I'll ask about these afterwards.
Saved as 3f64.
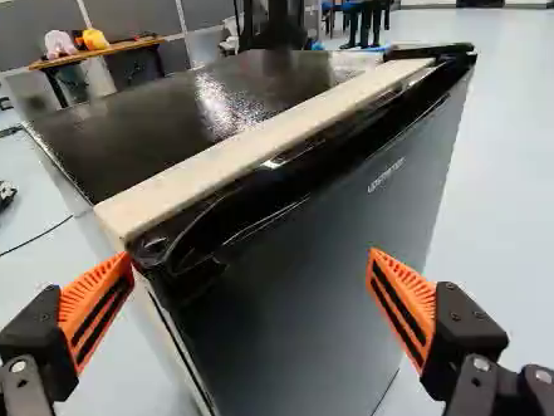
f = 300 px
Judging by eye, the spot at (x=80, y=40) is 213.1 cm from the camera.
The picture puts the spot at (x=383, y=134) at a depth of 27.0 cm.
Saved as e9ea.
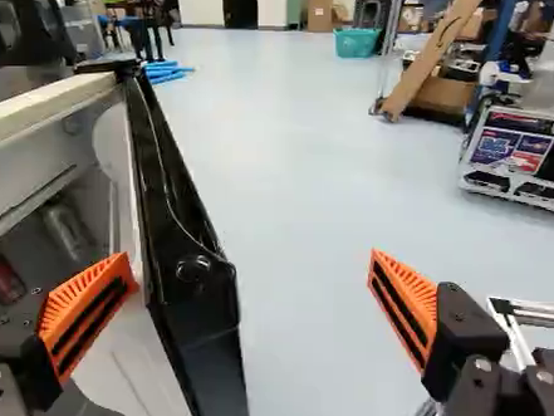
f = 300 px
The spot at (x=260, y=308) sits 101.8 cm from the camera.
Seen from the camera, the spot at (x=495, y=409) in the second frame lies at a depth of 10.1 cm.
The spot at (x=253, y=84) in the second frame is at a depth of 317.6 cm.
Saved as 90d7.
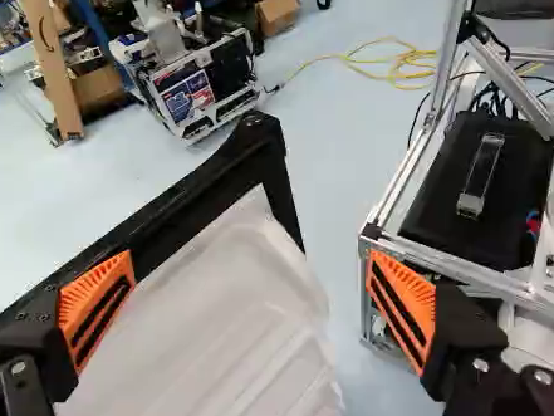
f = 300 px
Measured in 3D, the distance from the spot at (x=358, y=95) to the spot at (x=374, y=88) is 10.2 cm.
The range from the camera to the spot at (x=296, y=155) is 141.4 cm.
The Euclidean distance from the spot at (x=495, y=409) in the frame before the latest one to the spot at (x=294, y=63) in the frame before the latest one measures 425.1 cm.
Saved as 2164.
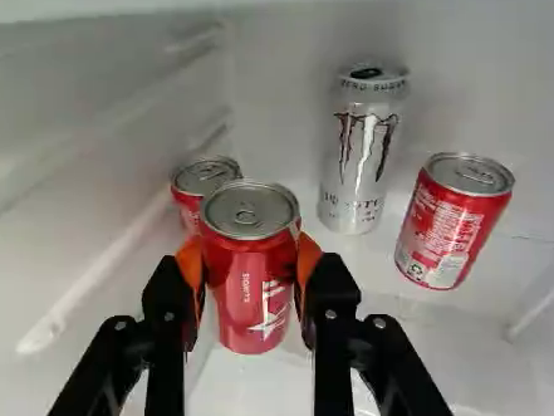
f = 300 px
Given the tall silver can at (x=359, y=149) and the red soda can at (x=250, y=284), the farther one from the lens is the tall silver can.
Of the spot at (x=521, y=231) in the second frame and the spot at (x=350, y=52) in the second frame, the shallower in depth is the spot at (x=521, y=231) in the second frame.
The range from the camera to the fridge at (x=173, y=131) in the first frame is 26.3 cm.
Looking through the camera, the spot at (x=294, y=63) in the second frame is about 387.5 cm away.
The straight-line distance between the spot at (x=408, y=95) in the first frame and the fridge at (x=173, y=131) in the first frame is 22.9 cm.
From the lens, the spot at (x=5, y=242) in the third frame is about 138.7 cm away.
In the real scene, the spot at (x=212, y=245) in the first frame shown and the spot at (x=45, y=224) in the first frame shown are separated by 182.6 cm, point to point.
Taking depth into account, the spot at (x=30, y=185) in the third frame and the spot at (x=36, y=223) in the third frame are 40.4 cm apart.
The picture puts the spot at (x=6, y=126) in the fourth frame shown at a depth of 12.0 cm.
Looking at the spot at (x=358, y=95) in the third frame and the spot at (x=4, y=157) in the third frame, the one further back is the spot at (x=4, y=157) in the third frame.
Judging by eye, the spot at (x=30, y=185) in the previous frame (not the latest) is 167.8 cm from the camera.
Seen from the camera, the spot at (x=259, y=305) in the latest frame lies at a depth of 15.0 cm.
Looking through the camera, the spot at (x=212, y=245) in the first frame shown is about 16.2 cm away.
